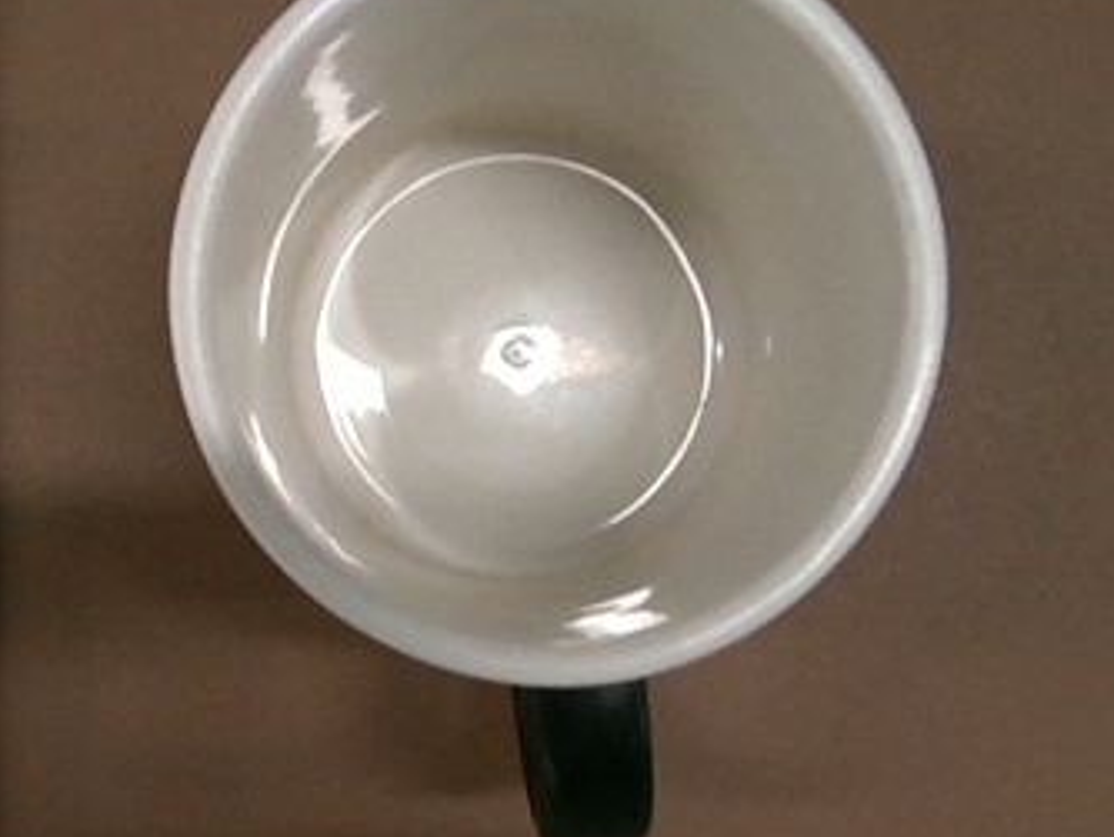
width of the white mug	10cm
